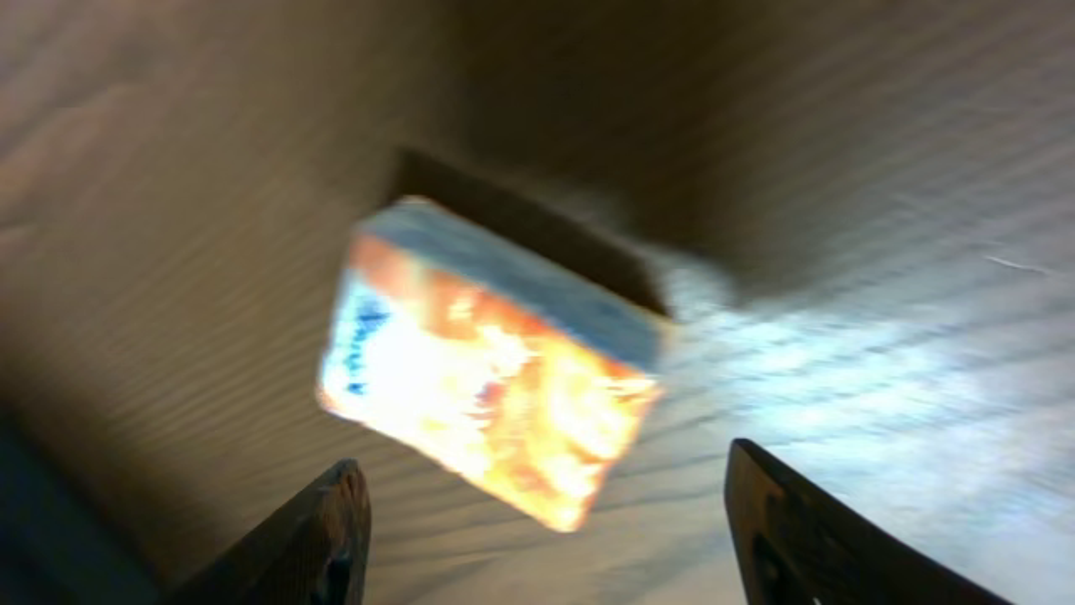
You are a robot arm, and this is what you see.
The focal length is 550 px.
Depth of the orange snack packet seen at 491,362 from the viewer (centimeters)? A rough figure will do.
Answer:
12
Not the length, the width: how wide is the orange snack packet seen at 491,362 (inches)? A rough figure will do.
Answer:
3
